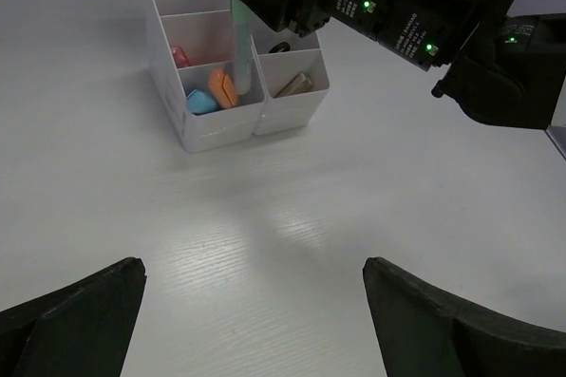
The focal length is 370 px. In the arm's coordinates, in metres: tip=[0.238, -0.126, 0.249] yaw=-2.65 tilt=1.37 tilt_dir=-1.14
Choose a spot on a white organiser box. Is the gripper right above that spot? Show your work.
White organiser box: pixel (190, 19)
Spot straight below the gripper: (196, 352)
Offset right in the picture ≈ -0.043 m
Offset up in the picture ≈ 0.319 m
Picture right, in the arm's axes = (cos(yaw), sin(yaw)) = (cos(-2.65), sin(-2.65)) = (-0.882, -0.472)
Picture up, in the arm's axes = (-sin(yaw), cos(yaw)) = (0.472, -0.882)
Move = offset right × picture right + offset up × picture up = -0.043 × (-0.882, -0.472) + 0.319 × (0.472, -0.882) = (0.188, -0.261) m
Goal = tip + move = (0.238, -0.126) + (0.188, -0.261) = (0.426, -0.387) m
Distance to move = √(0.188² + (-0.261)²) = 0.322 m
Lined up (within 0.02 m)? 0.322 ≥ 0.02, so no
